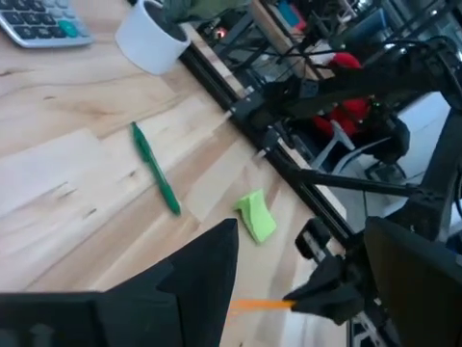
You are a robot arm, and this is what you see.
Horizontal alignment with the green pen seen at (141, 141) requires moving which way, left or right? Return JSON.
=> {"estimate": "left"}
